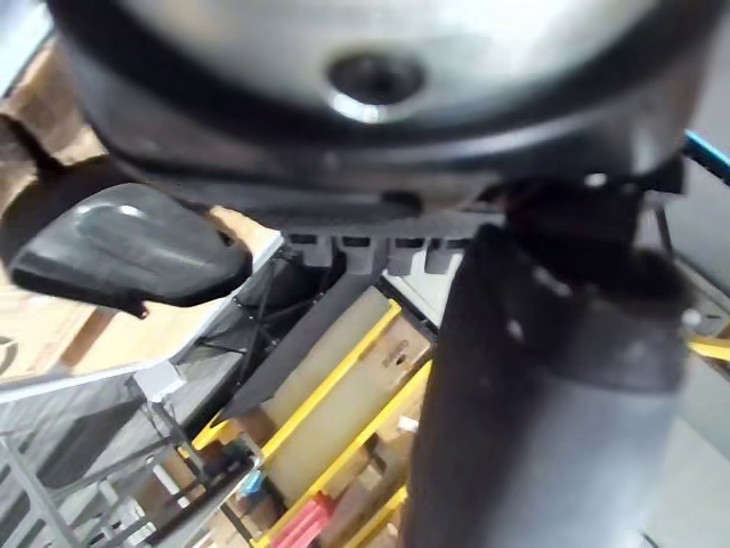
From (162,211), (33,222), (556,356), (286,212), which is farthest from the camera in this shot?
(162,211)

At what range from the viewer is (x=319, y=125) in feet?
0.15

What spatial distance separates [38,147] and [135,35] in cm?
32.6

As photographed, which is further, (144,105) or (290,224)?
(290,224)

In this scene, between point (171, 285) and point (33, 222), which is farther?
point (171, 285)

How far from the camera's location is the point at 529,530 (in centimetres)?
5.3

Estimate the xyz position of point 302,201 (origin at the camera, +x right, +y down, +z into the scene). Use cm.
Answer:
(-1.4, -1.6, 5.9)

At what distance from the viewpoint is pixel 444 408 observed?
0.06 metres

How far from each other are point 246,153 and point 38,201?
33.0 centimetres

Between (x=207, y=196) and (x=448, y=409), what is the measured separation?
56 millimetres

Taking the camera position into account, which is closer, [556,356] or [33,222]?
[556,356]

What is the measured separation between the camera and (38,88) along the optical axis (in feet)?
0.78

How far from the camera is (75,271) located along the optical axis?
0.34 meters

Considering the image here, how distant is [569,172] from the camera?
48mm

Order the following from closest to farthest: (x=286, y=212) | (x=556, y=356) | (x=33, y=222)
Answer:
1. (x=556, y=356)
2. (x=286, y=212)
3. (x=33, y=222)

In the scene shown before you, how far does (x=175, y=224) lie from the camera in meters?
0.39

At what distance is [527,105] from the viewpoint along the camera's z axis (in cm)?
4.2

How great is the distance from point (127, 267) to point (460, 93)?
0.46 metres

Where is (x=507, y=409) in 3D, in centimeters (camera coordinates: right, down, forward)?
(1.8, 1.7, 5.0)

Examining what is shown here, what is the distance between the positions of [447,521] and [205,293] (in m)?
0.54

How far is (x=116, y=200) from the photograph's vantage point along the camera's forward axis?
1.041 feet

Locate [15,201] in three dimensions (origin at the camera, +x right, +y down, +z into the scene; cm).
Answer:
(-28.1, -7.1, 25.6)

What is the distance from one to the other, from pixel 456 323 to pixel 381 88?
36 millimetres
